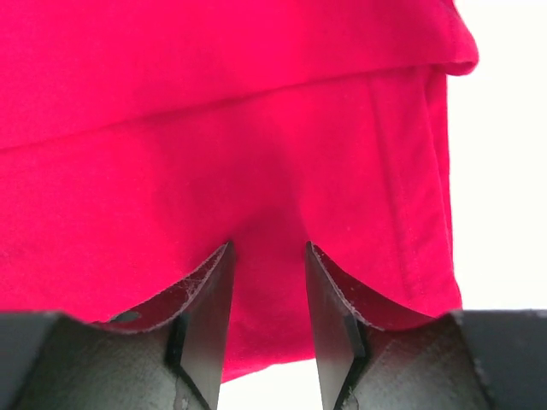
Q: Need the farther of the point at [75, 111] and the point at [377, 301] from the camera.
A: The point at [75, 111].
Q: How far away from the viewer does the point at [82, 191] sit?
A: Roughly 0.140 m.
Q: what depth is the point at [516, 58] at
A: Roughly 0.150 m.
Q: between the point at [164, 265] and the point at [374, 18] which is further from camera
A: The point at [164, 265].
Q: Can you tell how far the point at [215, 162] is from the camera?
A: Roughly 0.140 m.
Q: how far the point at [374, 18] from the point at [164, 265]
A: Roughly 0.132 m.
